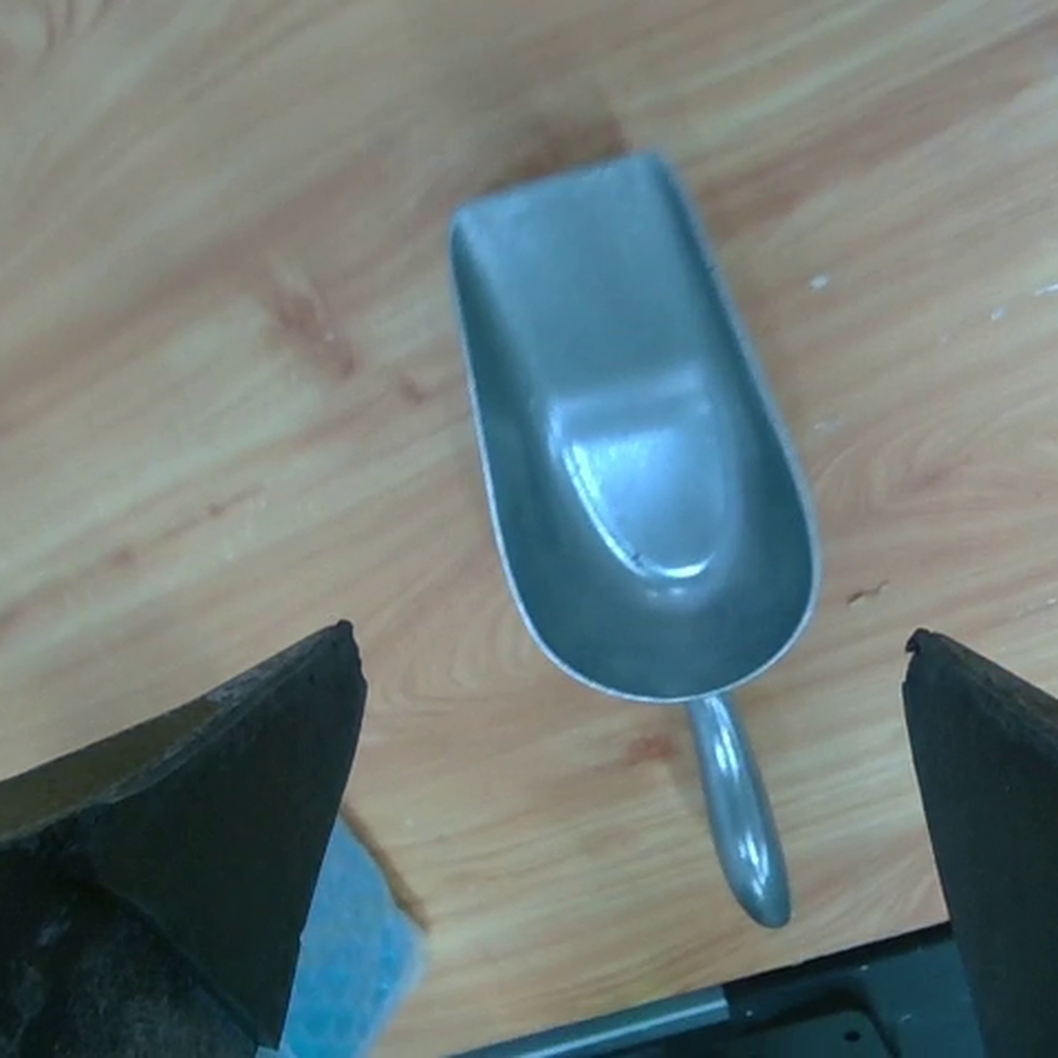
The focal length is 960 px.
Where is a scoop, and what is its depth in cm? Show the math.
Location: (633, 430)
Endpoints: (513, 595), (809, 509)
Size in pixels = √((809 − 513)² + (595 − 509)²) = 308 px
Physical size ≈ 8.1 cm
Depth = focal length × physical size ÷ size in pixels = 960 × 8.1 ÷ 308 = 25.2 cm
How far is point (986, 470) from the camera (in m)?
0.270
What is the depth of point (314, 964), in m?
0.308
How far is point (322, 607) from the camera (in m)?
0.306
